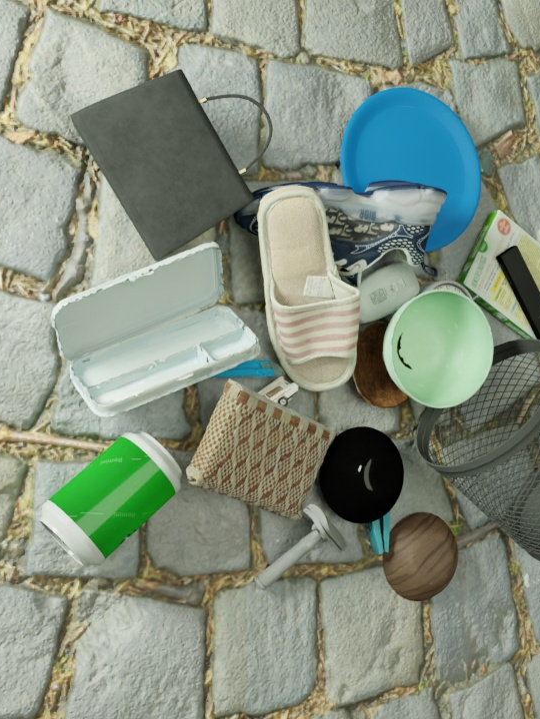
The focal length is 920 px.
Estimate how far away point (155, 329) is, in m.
0.962
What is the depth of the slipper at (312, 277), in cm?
110.0
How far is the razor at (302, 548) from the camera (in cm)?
112.1
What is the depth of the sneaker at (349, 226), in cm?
115.1
